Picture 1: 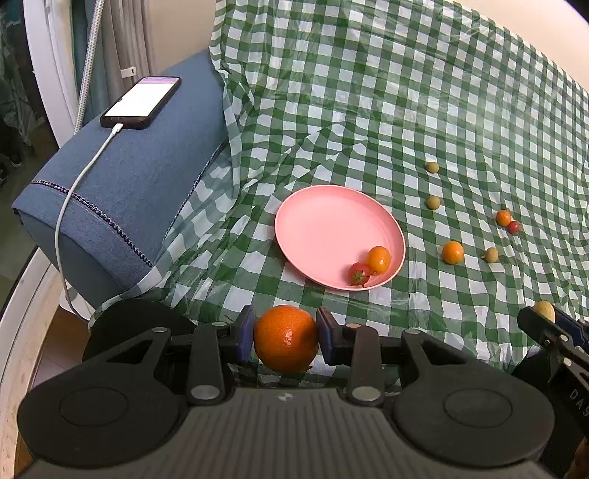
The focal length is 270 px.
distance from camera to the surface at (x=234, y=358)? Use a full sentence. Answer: The range from the camera to the surface at (x=234, y=358) is 9.5 cm.
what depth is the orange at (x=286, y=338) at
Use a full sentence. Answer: Looking through the camera, the orange at (x=286, y=338) is about 12.2 cm away.
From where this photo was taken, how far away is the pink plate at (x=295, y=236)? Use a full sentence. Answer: The depth at the pink plate at (x=295, y=236) is 39.8 cm.
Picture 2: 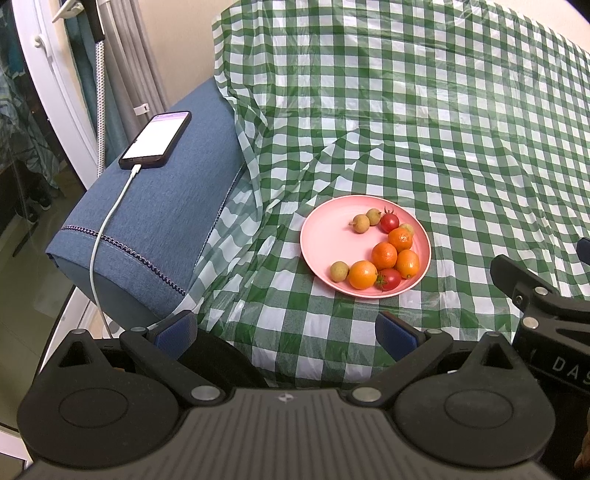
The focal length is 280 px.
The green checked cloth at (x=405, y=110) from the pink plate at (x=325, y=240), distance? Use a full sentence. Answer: In the real scene, the green checked cloth at (x=405, y=110) and the pink plate at (x=325, y=240) are separated by 44.6 cm, point to point.
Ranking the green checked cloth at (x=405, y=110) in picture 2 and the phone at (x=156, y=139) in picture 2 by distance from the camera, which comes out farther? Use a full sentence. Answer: Of the green checked cloth at (x=405, y=110) in picture 2 and the phone at (x=156, y=139) in picture 2, the one farther from the camera is the green checked cloth.
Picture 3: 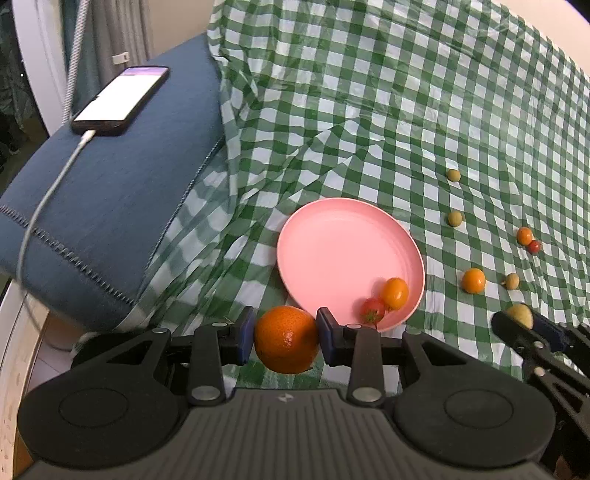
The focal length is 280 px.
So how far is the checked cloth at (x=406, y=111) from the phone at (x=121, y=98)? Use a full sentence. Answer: A string stretched from the checked cloth at (x=406, y=111) to the phone at (x=121, y=98) would measure 56.0 cm.
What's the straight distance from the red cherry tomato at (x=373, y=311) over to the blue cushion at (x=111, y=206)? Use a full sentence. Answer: The blue cushion at (x=111, y=206) lies at a distance from the red cherry tomato at (x=373, y=311) of about 29.0 cm.
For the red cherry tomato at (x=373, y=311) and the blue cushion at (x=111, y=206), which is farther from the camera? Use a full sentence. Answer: Of the pair the red cherry tomato at (x=373, y=311) and the blue cushion at (x=111, y=206), the one farther out is the red cherry tomato.
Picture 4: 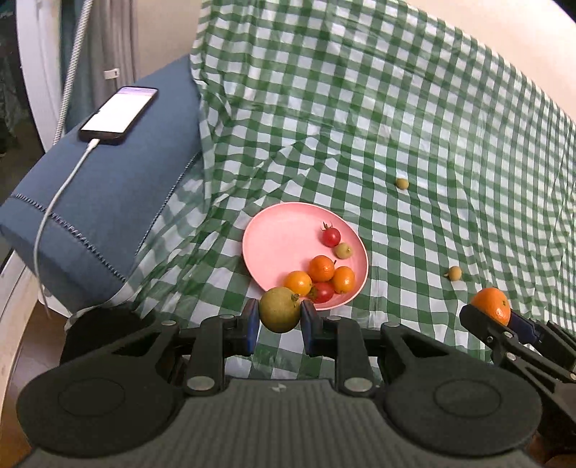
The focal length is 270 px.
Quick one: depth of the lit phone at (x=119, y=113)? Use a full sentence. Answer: Seen from the camera, the lit phone at (x=119, y=113) lies at a depth of 30.3 cm.
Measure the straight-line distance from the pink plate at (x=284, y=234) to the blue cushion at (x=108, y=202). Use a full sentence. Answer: Between the pink plate at (x=284, y=234) and the blue cushion at (x=108, y=202), the distance is 27.3 cm.
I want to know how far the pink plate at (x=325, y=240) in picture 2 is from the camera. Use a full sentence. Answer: The camera sees the pink plate at (x=325, y=240) in picture 2 at a depth of 41.9 cm.
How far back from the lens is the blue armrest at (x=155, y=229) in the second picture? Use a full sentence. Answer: The depth of the blue armrest at (x=155, y=229) in the second picture is 29.3 cm.
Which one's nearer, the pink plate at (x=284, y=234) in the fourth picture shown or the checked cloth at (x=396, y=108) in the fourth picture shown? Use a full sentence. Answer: Between the pink plate at (x=284, y=234) in the fourth picture shown and the checked cloth at (x=396, y=108) in the fourth picture shown, the lens is nearest to the pink plate.
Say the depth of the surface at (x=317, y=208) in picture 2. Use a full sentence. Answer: The depth of the surface at (x=317, y=208) in picture 2 is 43.6 cm.
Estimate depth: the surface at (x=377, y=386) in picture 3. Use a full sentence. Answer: The depth of the surface at (x=377, y=386) in picture 3 is 6.2 cm.
